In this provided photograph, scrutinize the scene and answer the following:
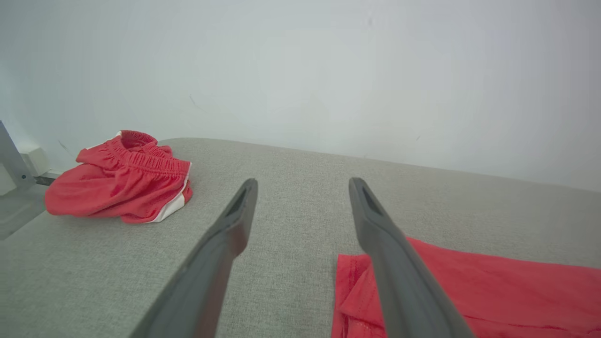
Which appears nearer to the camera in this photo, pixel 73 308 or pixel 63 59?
pixel 73 308

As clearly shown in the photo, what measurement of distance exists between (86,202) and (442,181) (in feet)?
1.660

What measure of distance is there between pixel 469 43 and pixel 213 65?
0.582 metres

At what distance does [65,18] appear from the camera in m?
0.511

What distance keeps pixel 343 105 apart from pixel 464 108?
0.960 feet

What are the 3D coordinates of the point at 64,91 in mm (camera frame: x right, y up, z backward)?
(-666, 248, -605)

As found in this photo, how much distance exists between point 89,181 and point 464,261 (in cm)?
42.7

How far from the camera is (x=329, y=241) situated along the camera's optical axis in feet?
0.829

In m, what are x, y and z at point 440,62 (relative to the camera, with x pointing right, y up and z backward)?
(0.315, 0.263, -0.499)

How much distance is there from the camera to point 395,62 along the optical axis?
1.666 feet

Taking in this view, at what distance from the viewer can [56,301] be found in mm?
179

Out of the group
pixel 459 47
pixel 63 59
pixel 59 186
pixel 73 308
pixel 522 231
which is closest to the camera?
pixel 73 308

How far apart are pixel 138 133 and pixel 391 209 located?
40.2 centimetres

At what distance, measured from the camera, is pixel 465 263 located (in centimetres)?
23.2

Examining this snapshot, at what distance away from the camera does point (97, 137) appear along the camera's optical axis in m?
0.669

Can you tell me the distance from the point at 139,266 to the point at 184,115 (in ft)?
1.654

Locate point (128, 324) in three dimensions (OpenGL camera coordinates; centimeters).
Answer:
(-13.7, -11.5, -17.3)

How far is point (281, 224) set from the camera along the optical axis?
0.268 m

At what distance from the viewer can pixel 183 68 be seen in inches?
21.77

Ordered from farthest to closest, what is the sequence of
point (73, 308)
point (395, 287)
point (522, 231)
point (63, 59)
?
point (63, 59) > point (522, 231) > point (73, 308) > point (395, 287)

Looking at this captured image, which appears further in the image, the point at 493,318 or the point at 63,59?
the point at 63,59

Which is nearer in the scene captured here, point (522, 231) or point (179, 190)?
point (179, 190)

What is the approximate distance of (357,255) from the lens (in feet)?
0.785
